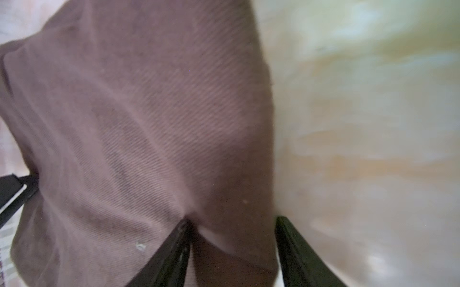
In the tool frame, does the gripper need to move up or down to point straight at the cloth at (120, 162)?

up

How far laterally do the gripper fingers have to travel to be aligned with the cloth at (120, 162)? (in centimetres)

left: 7 centimetres

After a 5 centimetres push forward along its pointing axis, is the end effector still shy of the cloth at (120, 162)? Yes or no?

no

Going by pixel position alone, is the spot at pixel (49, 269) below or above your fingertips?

below

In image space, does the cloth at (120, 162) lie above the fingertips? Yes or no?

yes

